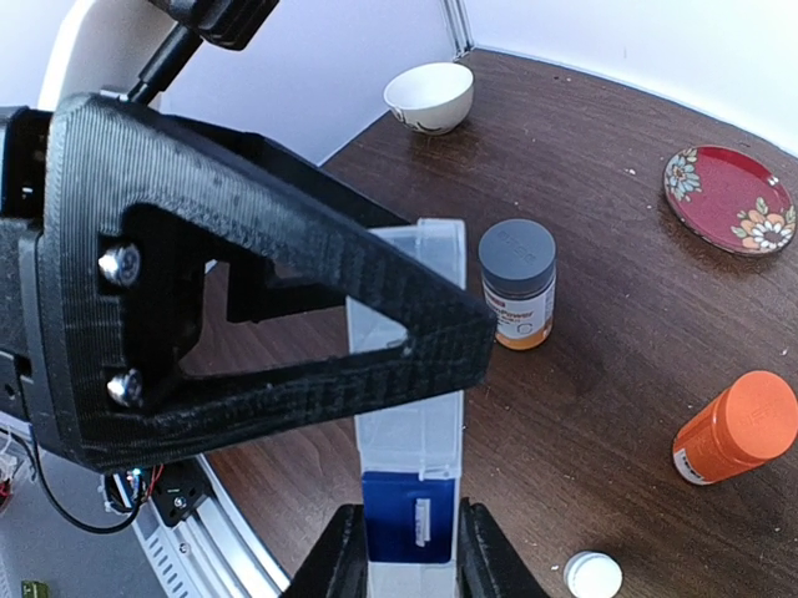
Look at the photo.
Would you disagree or agree with calling it a mistake to say the small white bottle @ (594, 576) is left of the gripper from the camera's view?

agree

In image pixel coordinates, with x growing rightward, does the orange bottle @ (746, 429) have a smaller x value than the small white bottle @ (594, 576)?

no

If the camera had to face the orange bottle @ (746, 429) squarely, which way would it rotate, left or right?

right

